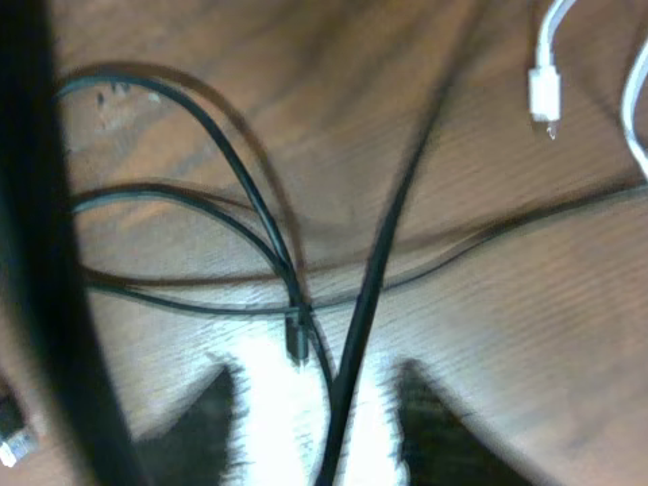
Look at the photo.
closer to camera: the surface at (280,95) or the surface at (46,393)?
the surface at (280,95)
I want to know how far the surface at (520,195) is from the surface at (35,240). Use cm. Round it.
21 centimeters
Between the surface at (265,123) and the surface at (246,161), what's the distance in cm? Round it.
2 centimeters
Tell me if the surface at (246,161) is nearer to the camera than 30 centimeters. Write 1 for yes and 0 for no.
1
Give the depth of the surface at (265,123) relative to the camera. Use cm. Round it.
18 centimeters
Tell me how far into the scene the surface at (35,240) sits, measured from the camera. Use cm. Round it.
19 centimeters
Looking at this photo, what's the depth of the surface at (520,195) in cm? Round it.
19 centimeters
